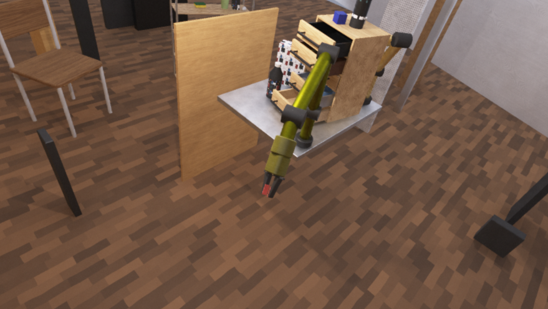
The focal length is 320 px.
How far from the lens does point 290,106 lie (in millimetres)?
954

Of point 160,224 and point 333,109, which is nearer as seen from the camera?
point 333,109

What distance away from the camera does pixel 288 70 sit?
166.2 centimetres

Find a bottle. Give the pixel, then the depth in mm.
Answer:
(274, 80), 1526 mm

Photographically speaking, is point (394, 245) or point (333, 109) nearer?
point (333, 109)

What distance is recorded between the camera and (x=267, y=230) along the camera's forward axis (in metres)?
2.087

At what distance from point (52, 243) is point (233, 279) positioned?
1.045 meters

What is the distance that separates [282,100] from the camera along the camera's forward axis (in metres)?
1.474

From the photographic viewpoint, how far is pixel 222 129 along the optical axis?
2.259 meters

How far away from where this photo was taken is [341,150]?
111.81 inches

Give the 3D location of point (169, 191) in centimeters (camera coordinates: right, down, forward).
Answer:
(-72.1, 25.4, 219.6)

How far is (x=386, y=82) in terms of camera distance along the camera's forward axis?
2.757m

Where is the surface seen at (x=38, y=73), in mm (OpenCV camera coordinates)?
(-1626, -560, 2191)

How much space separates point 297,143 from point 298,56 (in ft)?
1.201

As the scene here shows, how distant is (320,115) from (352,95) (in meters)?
0.178

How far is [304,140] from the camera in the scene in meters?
1.333

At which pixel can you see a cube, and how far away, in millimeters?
[340, 17], 1326 millimeters

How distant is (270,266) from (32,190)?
159.2 centimetres
